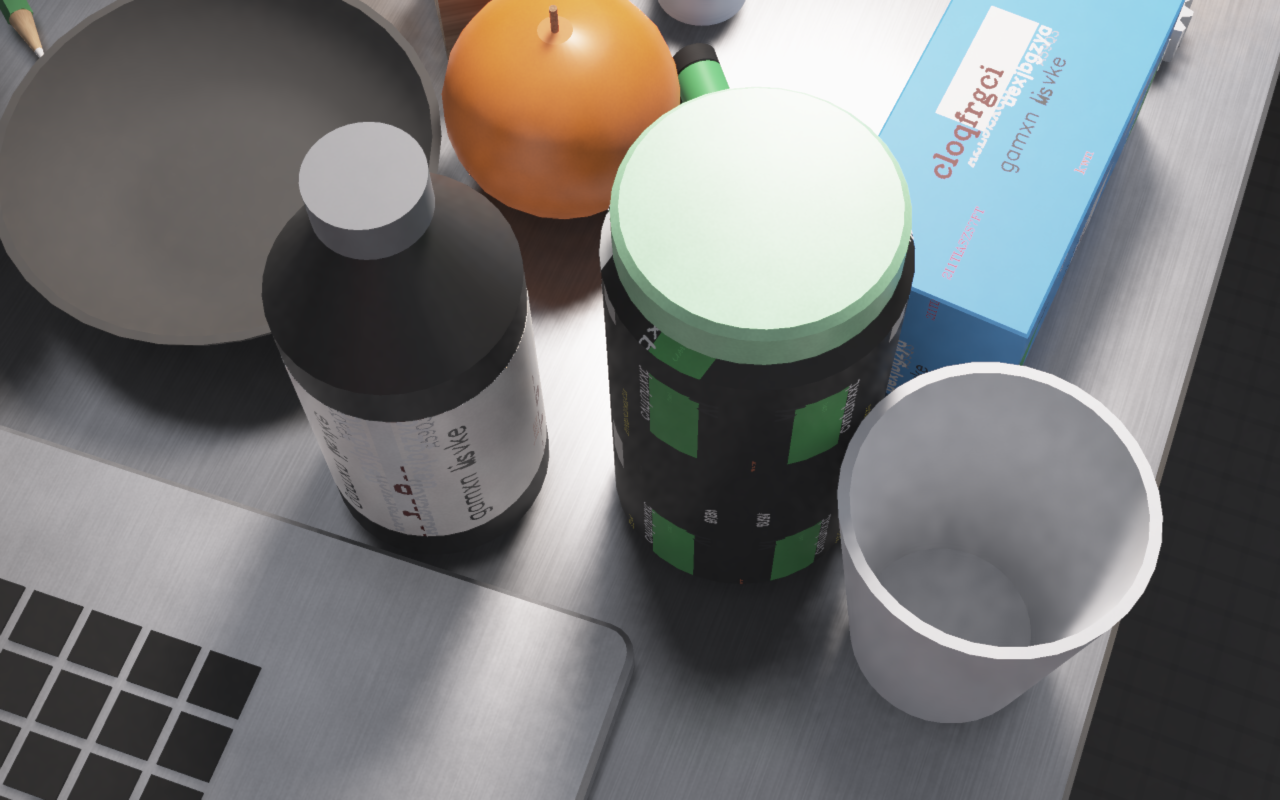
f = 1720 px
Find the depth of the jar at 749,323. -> 0.380 meters.
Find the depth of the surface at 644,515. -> 0.494 meters.
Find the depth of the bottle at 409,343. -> 0.418 meters.
